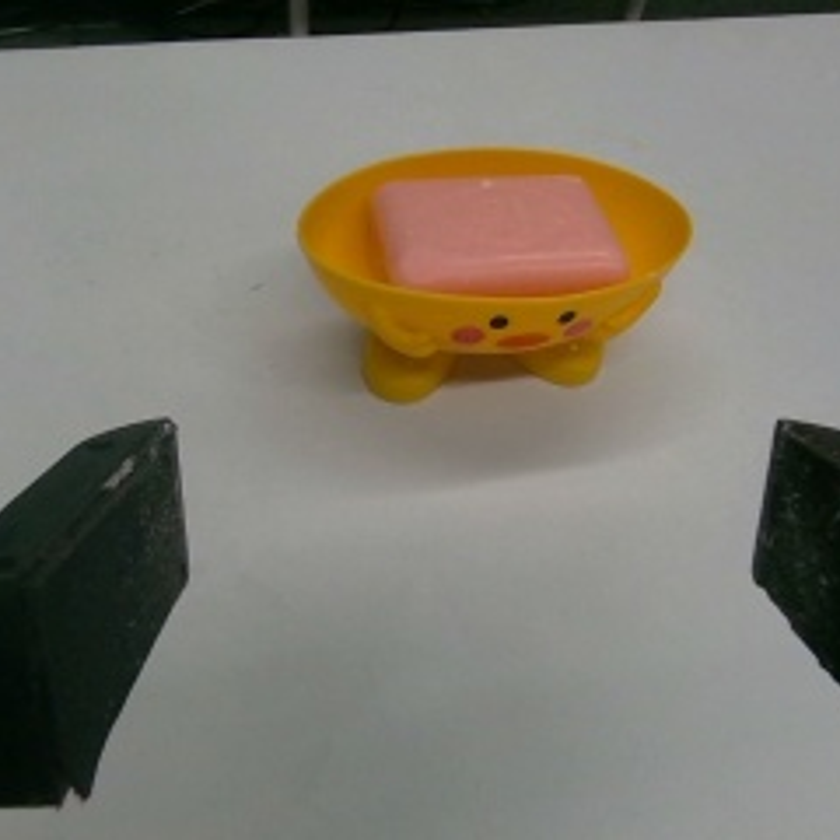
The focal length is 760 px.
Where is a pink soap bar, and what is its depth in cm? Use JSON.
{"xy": [509, 236], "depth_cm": 23.4}
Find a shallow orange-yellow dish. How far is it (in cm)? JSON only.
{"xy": [551, 330], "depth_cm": 23.0}
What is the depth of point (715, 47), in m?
0.451
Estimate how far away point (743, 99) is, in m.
0.415
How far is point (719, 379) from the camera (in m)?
0.282
